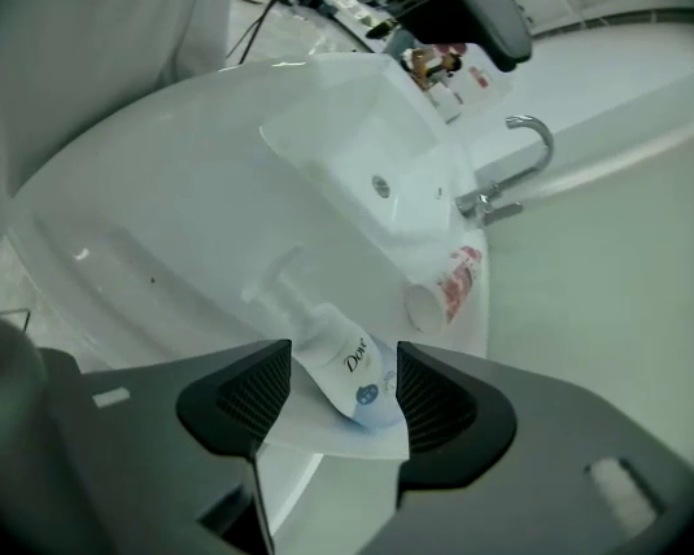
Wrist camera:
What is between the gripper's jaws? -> A Dove pump bottle is between the gripper's jaws.
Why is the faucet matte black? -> It isn't; it's shiny silver.
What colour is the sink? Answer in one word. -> White
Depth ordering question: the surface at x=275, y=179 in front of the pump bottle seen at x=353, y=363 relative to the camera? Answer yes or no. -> no
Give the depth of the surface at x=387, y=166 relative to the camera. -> 507 mm
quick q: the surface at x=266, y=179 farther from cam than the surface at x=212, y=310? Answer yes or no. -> yes
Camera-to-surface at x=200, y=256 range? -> 110 mm
